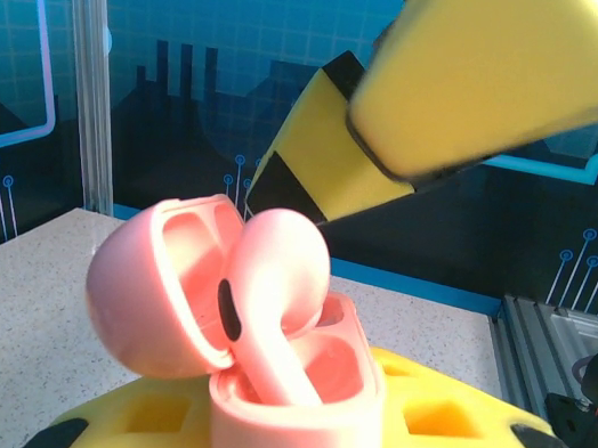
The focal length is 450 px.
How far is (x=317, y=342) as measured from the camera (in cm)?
6.3

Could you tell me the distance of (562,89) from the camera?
0.200 ft

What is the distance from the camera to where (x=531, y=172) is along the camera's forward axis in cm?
62.3

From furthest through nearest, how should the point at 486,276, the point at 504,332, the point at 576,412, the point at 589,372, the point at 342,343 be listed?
the point at 486,276 > the point at 504,332 > the point at 576,412 > the point at 589,372 > the point at 342,343

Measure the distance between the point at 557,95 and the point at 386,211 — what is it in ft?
2.12

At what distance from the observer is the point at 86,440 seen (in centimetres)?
5.7

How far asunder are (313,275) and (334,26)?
633mm

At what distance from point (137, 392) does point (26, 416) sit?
1.391ft

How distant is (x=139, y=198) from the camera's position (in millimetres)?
822

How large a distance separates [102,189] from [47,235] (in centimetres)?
15.2

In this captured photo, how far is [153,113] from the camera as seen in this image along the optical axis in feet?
2.45

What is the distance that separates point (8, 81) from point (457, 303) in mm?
738

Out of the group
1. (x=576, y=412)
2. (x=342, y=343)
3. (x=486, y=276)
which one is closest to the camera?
(x=342, y=343)

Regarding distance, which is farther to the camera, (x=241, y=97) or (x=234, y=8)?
(x=241, y=97)

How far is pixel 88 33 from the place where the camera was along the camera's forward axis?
690 mm

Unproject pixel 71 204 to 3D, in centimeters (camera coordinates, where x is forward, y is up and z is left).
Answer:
(78.2, 3.5, 40.7)

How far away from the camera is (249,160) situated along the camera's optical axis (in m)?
0.73

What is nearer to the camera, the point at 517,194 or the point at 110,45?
the point at 517,194

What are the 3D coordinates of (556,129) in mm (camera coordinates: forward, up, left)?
(64, 14, -37)

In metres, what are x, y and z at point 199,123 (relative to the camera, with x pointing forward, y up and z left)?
(0.732, 0.167, 0.166)

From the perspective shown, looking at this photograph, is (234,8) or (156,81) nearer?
(234,8)

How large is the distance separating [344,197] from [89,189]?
767 mm

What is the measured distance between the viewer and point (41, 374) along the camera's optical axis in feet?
1.44
